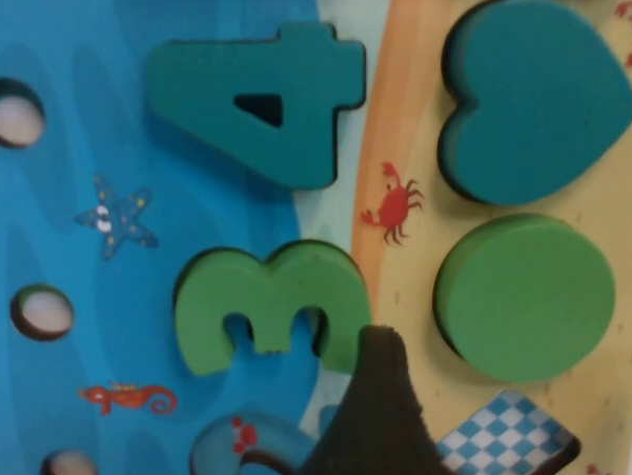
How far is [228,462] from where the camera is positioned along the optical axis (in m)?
0.146

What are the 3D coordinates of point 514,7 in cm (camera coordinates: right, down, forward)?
(3.5, -4.1, 11.5)

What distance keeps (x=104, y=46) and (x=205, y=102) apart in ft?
0.074

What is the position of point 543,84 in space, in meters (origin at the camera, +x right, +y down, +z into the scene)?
(0.042, -0.028, 0.119)

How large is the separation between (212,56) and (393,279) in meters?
0.058

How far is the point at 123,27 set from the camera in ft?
0.392

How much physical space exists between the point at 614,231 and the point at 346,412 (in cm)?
8.3

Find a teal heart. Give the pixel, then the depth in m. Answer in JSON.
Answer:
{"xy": [535, 97], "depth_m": 0.119}

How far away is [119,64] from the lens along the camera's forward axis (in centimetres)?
12.1

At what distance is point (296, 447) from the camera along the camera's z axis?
145mm

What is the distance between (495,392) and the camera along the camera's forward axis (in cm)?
14.6

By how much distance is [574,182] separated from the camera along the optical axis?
131 millimetres

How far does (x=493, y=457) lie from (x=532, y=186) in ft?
0.223

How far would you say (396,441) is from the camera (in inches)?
2.86

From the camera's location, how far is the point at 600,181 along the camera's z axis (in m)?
0.131
